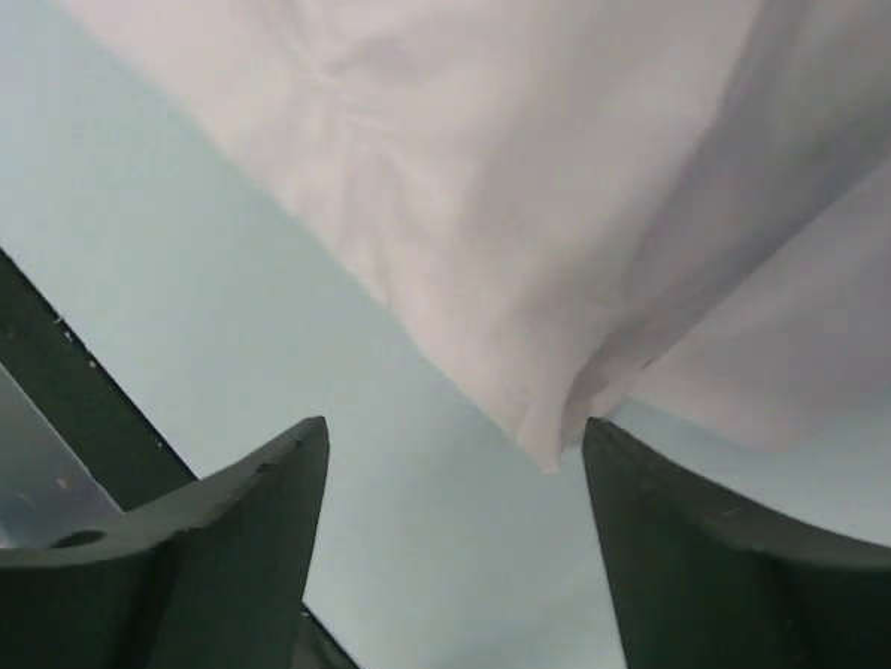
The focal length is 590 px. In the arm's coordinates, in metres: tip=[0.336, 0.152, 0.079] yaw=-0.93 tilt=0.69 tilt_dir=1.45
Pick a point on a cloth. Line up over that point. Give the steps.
Cloth: at (605, 200)
Going straight down, the gripper lands at: (554, 342)
Error right in the picture ≈ 0.014 m
Error up in the picture ≈ 0.048 m
Picture right, in the arm's axes = (cos(yaw), sin(yaw)) = (cos(-0.93), sin(-0.93)) = (0.598, -0.802)
Picture up, in the arm's axes = (-sin(yaw), cos(yaw)) = (0.802, 0.598)
Move = error right × picture right + error up × picture up = 0.014 × (0.598, -0.802) + 0.048 × (0.802, 0.598) = (0.047, 0.017) m
Target = tip + move = (0.336, 0.152) + (0.047, 0.017) = (0.383, 0.169) m
Length of the move = √(0.047² + 0.017²) = 0.050 m
Lined up before moving (within 0.02 m)? 0.050 ≥ 0.02, so no
